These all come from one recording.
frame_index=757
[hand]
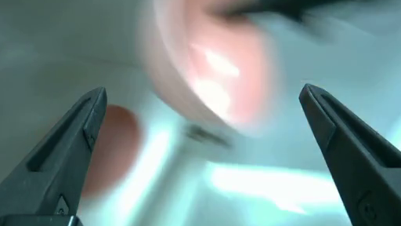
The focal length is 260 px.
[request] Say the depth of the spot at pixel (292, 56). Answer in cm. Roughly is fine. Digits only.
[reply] 44
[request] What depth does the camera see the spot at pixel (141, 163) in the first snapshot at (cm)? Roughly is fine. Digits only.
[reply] 39
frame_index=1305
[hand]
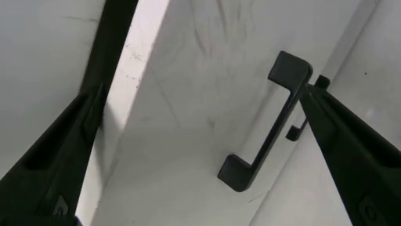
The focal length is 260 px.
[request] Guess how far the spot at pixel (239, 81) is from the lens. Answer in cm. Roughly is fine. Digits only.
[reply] 17
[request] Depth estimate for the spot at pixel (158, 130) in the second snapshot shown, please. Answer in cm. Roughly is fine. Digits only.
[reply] 13
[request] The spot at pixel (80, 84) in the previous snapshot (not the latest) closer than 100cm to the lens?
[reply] yes
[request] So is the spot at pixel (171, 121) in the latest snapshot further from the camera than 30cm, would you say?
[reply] no
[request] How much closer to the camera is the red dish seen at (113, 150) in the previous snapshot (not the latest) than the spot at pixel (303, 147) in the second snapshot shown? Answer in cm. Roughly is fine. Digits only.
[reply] 16
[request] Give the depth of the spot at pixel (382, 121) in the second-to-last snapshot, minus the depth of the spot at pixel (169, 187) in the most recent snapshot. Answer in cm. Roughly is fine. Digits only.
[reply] 31
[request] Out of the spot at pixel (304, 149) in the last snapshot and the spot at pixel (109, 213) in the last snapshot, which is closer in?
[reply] spot at pixel (109, 213) in the last snapshot
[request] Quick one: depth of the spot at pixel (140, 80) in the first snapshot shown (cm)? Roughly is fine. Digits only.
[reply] 54
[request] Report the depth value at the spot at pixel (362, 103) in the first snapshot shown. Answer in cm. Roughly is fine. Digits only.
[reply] 47
